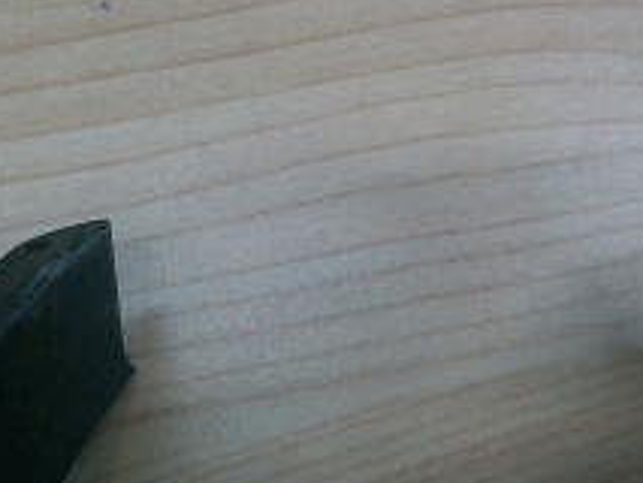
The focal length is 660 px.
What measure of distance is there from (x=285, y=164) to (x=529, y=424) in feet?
0.19

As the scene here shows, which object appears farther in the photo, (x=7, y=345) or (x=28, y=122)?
(x=28, y=122)

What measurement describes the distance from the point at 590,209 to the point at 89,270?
82 millimetres

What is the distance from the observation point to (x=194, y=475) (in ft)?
0.31

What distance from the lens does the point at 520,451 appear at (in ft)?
0.31

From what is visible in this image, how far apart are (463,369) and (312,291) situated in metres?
0.03

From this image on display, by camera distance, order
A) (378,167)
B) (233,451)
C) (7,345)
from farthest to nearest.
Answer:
(378,167) → (233,451) → (7,345)

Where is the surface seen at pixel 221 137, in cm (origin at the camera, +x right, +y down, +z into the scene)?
(-1.8, -1.9, 12.0)

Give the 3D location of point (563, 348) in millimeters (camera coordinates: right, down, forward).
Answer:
(38, 17, 102)

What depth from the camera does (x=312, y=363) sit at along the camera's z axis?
0.332ft

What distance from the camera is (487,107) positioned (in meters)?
0.12

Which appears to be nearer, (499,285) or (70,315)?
(70,315)

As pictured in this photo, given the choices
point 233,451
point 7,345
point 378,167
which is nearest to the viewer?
point 7,345

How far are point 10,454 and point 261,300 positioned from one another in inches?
1.83

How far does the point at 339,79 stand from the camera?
0.12 metres

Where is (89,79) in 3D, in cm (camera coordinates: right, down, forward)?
(-4.4, -3.1, 12.6)

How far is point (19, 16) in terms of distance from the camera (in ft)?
0.43

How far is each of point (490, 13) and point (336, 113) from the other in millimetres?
40

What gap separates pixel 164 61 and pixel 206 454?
74 mm

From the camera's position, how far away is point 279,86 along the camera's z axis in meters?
0.12

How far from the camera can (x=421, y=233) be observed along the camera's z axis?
111 millimetres

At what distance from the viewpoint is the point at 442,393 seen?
0.10 meters
